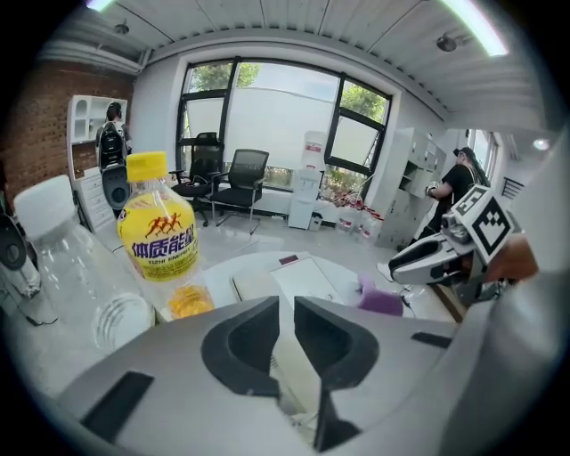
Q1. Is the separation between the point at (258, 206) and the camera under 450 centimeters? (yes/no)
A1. Yes

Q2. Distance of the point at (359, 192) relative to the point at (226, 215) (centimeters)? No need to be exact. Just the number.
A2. 229

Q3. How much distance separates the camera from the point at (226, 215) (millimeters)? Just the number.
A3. 1950

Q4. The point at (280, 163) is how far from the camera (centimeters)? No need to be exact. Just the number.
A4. 213

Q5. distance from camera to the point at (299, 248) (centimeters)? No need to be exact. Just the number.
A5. 159

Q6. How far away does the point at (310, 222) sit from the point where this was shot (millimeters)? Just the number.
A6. 1947

